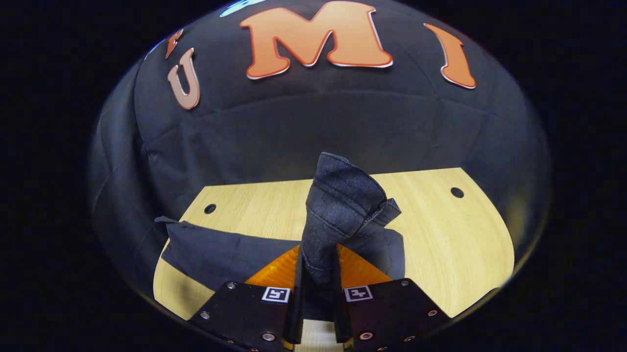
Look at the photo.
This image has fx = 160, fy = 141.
Question: So is the spot at [293, 121] further from the camera than 80 centimetres, would you say? Reply YES or NO.
Answer: NO

Question: Pick the farther one: the spot at [373, 169] or the wooden table @ [441, 234]. Answer in a sentence.
Answer: Depth comparison of the spot at [373, 169] and the wooden table @ [441, 234]: the farther is the spot at [373, 169].

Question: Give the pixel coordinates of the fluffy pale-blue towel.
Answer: I can't tell, because I don't see any fluffy pale-blue towel.

Question: please estimate depth for the spot at [204, 204]
Answer in a sentence.
Answer: From where the picture was taken, the spot at [204, 204] is about 52.0 centimetres away.

